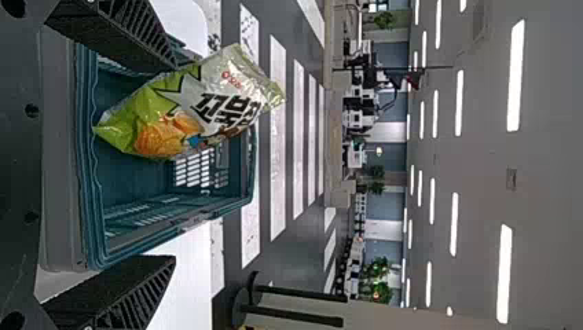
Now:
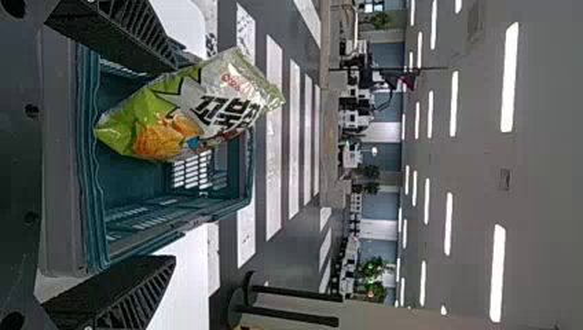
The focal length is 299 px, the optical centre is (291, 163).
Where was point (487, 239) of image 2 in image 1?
[493, 240]
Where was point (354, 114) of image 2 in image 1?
[358, 114]
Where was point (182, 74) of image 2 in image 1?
[182, 72]
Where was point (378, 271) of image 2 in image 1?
[384, 272]
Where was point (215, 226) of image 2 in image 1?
[219, 226]
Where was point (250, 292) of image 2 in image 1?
[255, 292]
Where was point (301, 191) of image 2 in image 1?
[306, 191]
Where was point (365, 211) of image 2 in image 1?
[370, 211]
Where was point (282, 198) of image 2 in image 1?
[286, 198]
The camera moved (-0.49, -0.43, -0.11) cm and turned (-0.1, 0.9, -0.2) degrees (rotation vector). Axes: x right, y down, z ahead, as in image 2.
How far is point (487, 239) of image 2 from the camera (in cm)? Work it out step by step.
Same point in image 1: (493, 240)
Lens distortion: small
With the camera's turn undone = (493, 240) rotated by (0.1, -0.9, 0.2) degrees = (486, 239)
Shift in x = 486 − 487 = -1 px, too small to triangulate
Depth ≈ 404.7 cm
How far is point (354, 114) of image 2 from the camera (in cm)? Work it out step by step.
Same point in image 1: (358, 114)
Lens distortion: small
With the camera's turn undone = (358, 114) rotated by (0.1, -0.9, 0.2) degrees = (353, 114)
Shift in x = 353 − 354 = -1 px, too small to triangulate
Depth ≈ 903.4 cm
